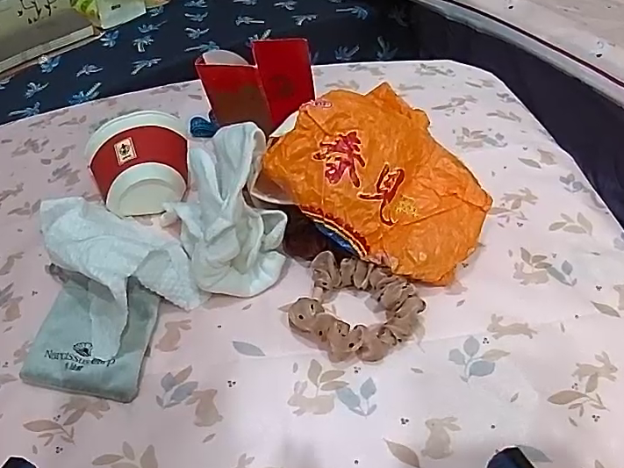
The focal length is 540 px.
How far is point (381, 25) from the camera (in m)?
0.807
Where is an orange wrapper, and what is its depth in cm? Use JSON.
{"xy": [357, 162], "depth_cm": 29.7}
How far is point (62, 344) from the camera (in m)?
0.312
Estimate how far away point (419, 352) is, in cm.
28.8
